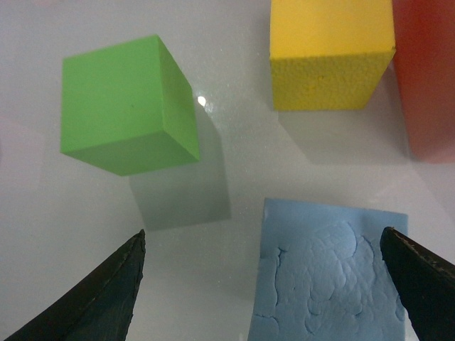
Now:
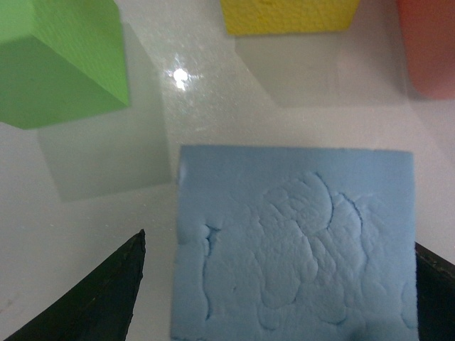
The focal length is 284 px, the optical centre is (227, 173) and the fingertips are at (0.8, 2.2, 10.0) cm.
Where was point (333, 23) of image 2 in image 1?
[353, 104]
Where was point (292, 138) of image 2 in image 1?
[323, 188]
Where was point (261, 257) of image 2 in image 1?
[311, 270]
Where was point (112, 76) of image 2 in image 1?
[192, 141]
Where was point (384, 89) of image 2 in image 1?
[391, 153]
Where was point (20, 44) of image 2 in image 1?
[152, 135]
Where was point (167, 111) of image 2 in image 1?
[227, 165]
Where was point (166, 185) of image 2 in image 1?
[227, 220]
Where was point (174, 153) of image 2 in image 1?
[233, 197]
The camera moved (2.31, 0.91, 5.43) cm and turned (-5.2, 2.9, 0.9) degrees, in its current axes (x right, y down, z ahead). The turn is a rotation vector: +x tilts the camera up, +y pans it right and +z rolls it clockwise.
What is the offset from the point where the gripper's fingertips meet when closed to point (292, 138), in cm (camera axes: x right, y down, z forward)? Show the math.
Same point in image 1: (323, 188)
Lens distortion: small
Corrected for the turn = (323, 188) rotated by (5.2, -2.9, -0.9) degrees = (307, 161)
Disparity in y = 161 − 138 = 23 px
Pixels from centre = 161 − 173 = -12 px
Depth = (focal length × move down − pixels from centre × move ahead) / disparity = (284 × 0.91 − (-12) × 5.43) / 23 = (258.44 − (-65.16)) / 23 = 323.6 / 23 = 14.1 cm
Right of the camera = (x − centre x) × depth / focal length = (292 − 227) × 14.1 / 284 = 3.2 cm
Down from the camera = (y − centre y) × depth / focal length = (138 − 173) × 14.1 / 284 = -1.7 cm
Offset = (right, down, depth) − fingertips = (3.2, -1.7, 14.1) − (0.8, 2.2, 10.0) = (2.4, -3.9, 4.1) cm
Would the fingertips close on that exact spot? no
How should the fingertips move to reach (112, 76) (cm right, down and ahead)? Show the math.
Same point in image 1: (192, 141)
Lens distortion: small
Corrected for the turn = (192, 141) rotated by (5.2, -2.9, -0.9) degrees = (176, 115)
Disparity in x = 176 − 112 = 64 px
Pixels from centre = 176 − 227 = -51 px
Depth = (focal length × move right − pixels from centre × move ahead) / disparity = (284 × 2.31 − (-51) × 5.43) / 64 = (656.04 − (-276.93)) / 64 = 932.97 / 64 = 14.6 cm
Right of the camera = (x − centre x) × depth / focal length = (112 − 227) × 14.6 / 284 = -5.9 cm
Down from the camera = (y − centre y) × depth / focal length = (76 − 173) × 14.6 / 284 = -5.0 cm
Offset = (right, down, depth) − fingertips = (-5.9, -5.0, 14.6) − (0.8, 2.2, 10.0) = (-6.7, -7.2, 4.6) cm
Would the fingertips close on that exact spot? no
